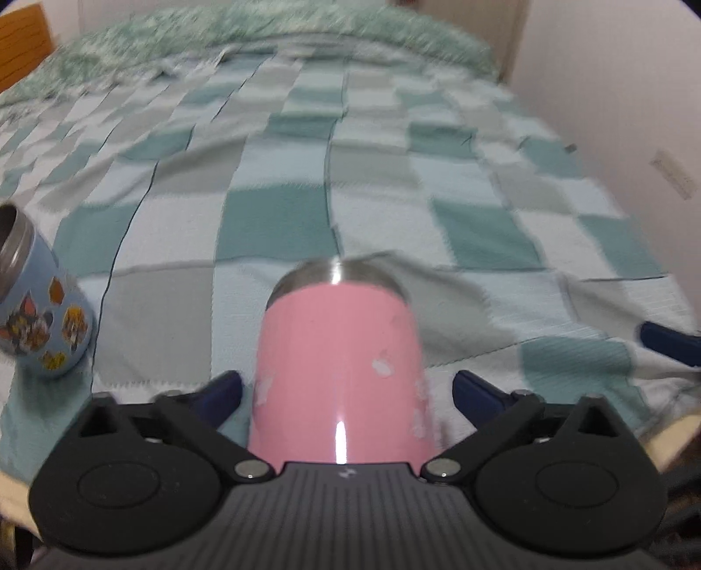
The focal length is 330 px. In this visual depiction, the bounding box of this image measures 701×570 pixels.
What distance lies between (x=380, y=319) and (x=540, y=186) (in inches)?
14.65

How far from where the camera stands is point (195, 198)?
0.30 m

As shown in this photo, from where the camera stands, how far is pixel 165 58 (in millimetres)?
618

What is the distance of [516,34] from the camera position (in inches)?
58.44

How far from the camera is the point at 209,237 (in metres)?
0.27

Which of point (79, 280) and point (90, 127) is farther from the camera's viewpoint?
point (90, 127)

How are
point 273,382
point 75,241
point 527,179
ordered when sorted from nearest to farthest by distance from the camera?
point 273,382 < point 75,241 < point 527,179

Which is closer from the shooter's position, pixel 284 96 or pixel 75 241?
pixel 75 241

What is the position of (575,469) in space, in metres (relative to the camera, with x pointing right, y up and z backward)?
(0.047, -0.037, -0.049)

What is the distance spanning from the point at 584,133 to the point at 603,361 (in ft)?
5.74

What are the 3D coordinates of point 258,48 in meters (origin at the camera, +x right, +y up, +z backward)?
(-0.235, 0.625, -0.644)

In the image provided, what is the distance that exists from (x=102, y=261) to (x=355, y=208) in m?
0.24

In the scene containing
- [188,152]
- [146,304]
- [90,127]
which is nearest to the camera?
[146,304]

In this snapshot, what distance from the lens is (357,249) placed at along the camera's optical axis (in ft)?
0.88

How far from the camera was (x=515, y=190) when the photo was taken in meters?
0.35

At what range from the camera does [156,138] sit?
0.37m

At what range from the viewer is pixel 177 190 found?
0.30 meters

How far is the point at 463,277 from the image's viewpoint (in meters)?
0.25

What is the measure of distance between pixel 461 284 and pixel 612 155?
1609mm

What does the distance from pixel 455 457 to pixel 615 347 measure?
0.23m

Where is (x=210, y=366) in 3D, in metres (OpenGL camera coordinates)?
(-0.088, -0.047, -0.191)

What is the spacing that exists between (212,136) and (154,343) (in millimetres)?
292

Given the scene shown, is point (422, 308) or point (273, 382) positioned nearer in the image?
point (273, 382)
